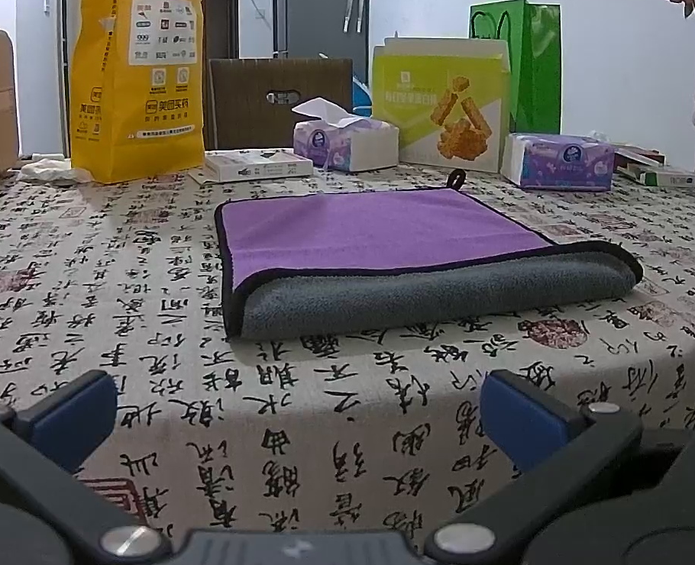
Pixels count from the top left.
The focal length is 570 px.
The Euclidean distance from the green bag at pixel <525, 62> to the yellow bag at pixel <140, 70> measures 0.578 meters.
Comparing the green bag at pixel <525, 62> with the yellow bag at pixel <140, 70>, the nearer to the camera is the yellow bag.
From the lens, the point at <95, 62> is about 0.685 meters away.
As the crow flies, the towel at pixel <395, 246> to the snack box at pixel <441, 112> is 0.417 meters.
